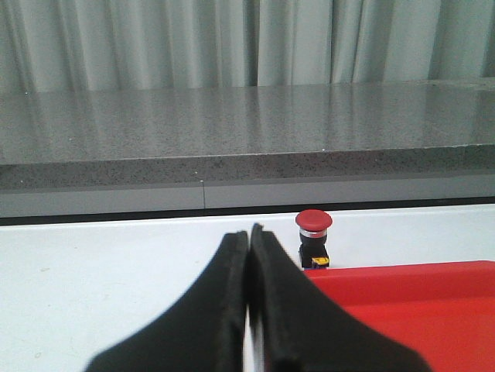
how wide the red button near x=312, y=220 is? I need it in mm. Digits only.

38

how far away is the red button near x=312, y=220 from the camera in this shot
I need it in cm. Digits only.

40

